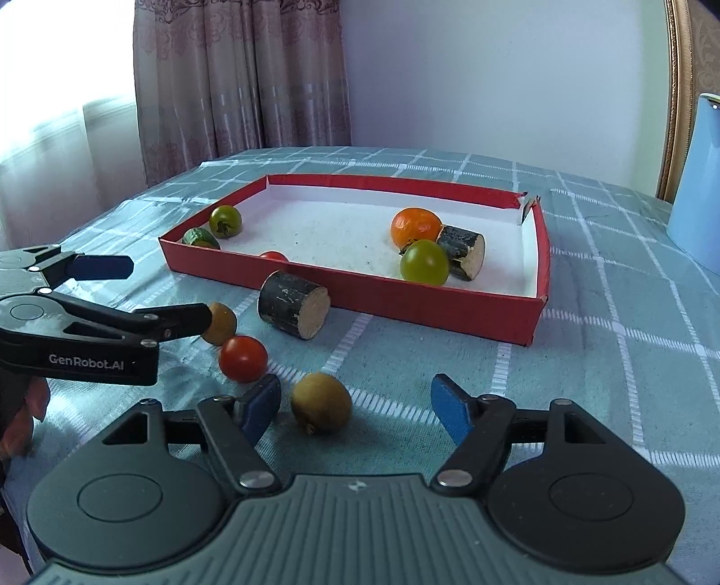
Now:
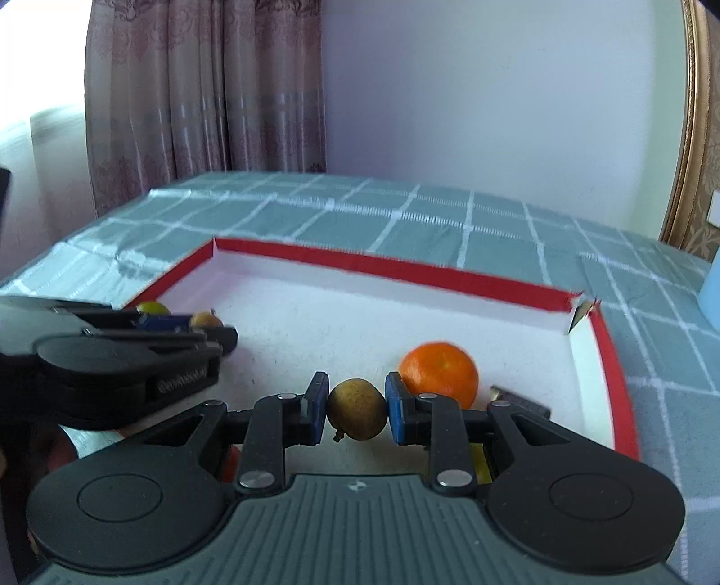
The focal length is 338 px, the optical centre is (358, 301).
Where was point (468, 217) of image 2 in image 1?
[461, 167]
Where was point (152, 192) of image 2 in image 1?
[203, 164]
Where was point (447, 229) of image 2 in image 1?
[441, 173]
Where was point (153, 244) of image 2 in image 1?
[213, 191]
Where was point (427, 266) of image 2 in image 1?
[413, 181]
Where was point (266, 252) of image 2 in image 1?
[304, 181]
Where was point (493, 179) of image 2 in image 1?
[502, 153]
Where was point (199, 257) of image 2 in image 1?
[254, 189]
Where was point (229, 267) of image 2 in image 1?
[278, 195]
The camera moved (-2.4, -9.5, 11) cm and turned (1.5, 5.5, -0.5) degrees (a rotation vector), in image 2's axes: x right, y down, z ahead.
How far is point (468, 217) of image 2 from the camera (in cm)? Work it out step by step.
Match in image 1: (461, 167)
Lens distortion: too large to triangulate
Depth by eye ≈ 42.7 cm
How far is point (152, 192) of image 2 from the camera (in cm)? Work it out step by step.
Match in image 1: (203, 164)
Lens distortion: too large to triangulate
Depth by eye ≈ 54.2 cm
